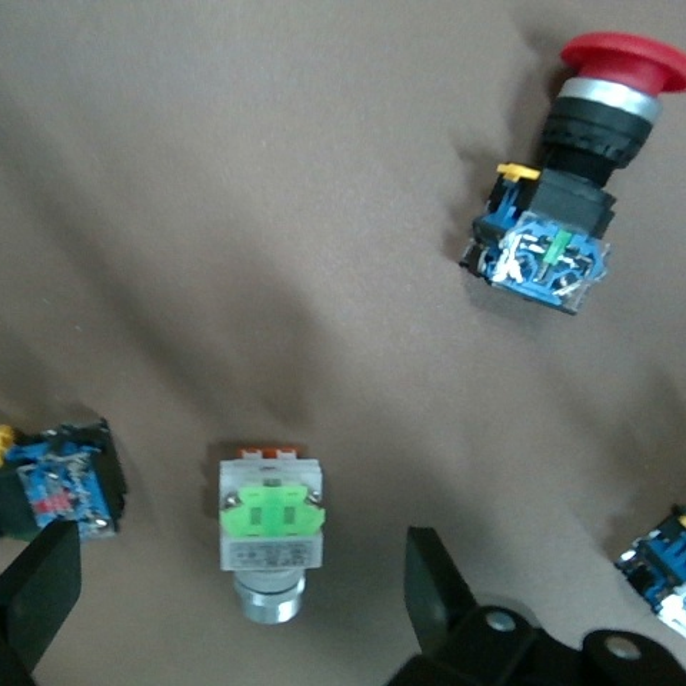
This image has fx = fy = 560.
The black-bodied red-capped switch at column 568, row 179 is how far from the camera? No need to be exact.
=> ~162 mm
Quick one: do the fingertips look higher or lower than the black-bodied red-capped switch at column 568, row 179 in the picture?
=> Lower
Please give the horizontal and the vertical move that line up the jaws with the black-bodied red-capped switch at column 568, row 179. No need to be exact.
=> 95 mm right / 112 mm up
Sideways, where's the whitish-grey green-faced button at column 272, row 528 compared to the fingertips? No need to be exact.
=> 8 mm right
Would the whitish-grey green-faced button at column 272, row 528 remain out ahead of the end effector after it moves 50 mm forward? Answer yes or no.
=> No
